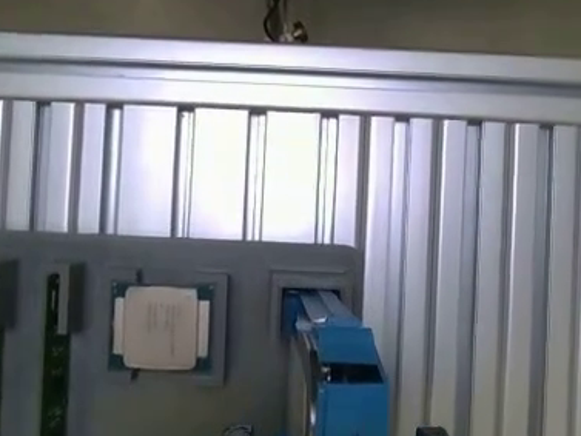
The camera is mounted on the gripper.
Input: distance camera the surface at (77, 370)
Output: Roughly 31.7cm.
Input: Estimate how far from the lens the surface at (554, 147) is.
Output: Roughly 33.8cm.
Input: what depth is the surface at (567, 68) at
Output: Roughly 33.6cm.
